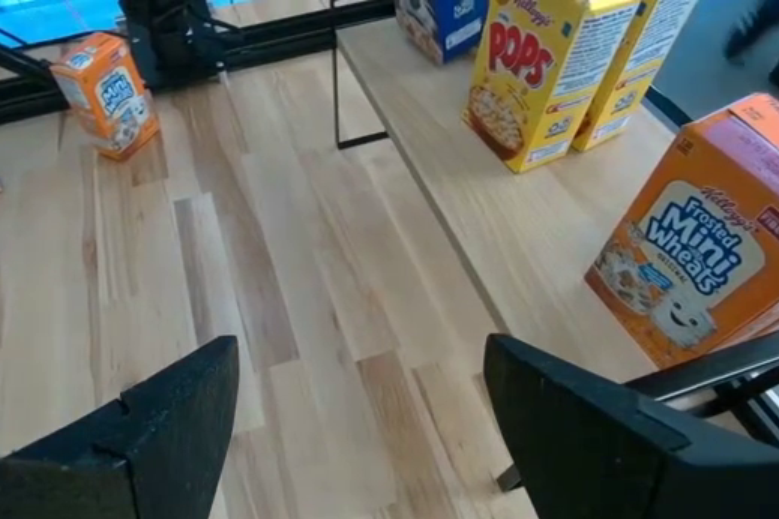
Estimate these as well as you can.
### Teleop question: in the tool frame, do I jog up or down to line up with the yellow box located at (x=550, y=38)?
up

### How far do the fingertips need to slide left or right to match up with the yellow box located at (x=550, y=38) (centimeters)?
12.1 cm right

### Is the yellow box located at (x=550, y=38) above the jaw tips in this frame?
yes

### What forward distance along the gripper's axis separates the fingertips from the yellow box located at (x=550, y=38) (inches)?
8.3 in

